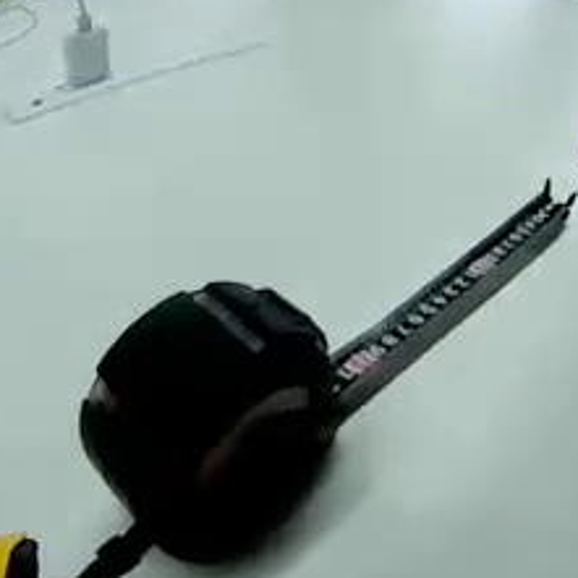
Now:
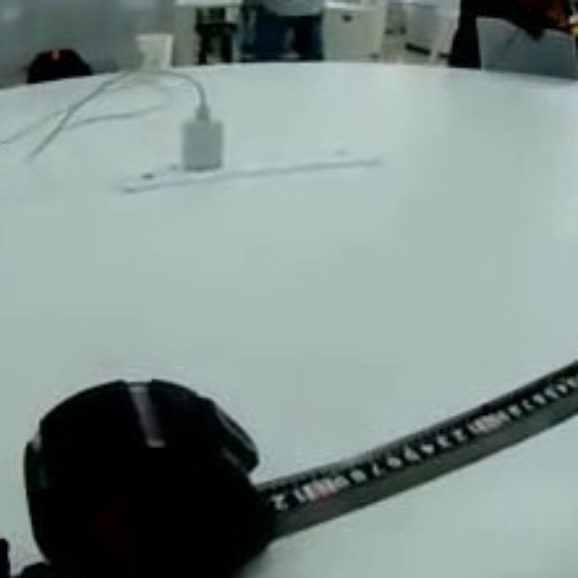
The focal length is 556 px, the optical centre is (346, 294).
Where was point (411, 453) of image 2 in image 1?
[428, 307]
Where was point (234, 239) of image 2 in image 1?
[152, 142]
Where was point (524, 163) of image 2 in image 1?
[401, 27]
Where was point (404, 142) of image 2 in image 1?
[278, 23]
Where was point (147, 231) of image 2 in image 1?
[57, 155]
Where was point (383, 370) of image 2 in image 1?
[358, 237]
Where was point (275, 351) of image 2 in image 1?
[247, 241]
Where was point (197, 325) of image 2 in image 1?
[154, 235]
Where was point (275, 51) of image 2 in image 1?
out of view
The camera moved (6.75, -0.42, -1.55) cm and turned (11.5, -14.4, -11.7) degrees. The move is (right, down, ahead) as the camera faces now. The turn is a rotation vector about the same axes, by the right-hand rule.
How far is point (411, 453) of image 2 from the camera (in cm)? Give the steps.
In image 1: (428, 307)
Lens distortion: too large to triangulate
Estimated depth ≈ 26.8 cm
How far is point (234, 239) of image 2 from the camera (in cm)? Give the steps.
In image 1: (152, 142)
Lens distortion: too large to triangulate
Estimated depth ≈ 45.3 cm
